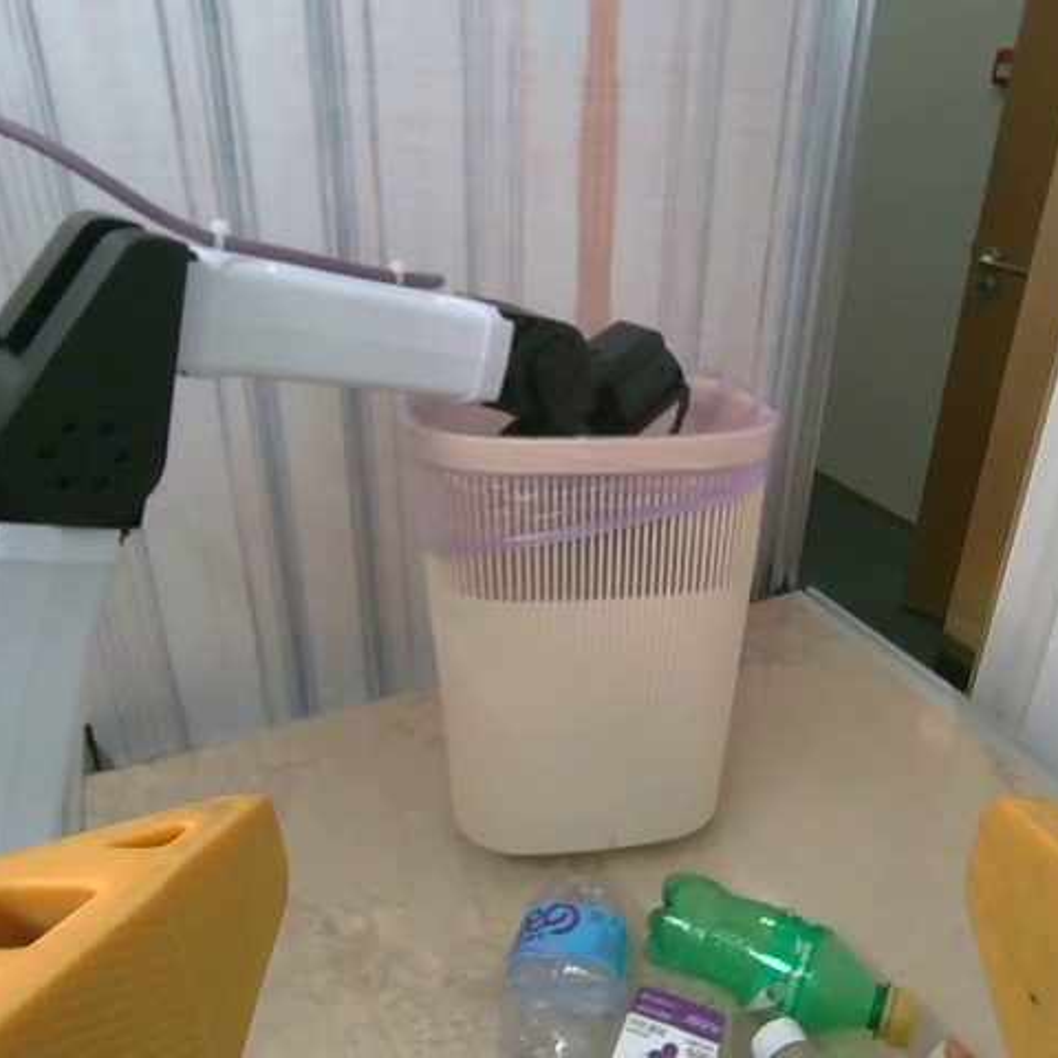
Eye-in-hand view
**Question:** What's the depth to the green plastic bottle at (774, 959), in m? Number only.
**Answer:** 0.505

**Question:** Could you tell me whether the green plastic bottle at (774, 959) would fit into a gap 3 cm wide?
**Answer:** No.

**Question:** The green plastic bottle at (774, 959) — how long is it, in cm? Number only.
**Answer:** 15.9

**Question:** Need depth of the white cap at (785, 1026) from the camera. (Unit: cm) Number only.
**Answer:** 48.0

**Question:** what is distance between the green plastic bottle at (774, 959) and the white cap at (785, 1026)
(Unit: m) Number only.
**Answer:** 0.035

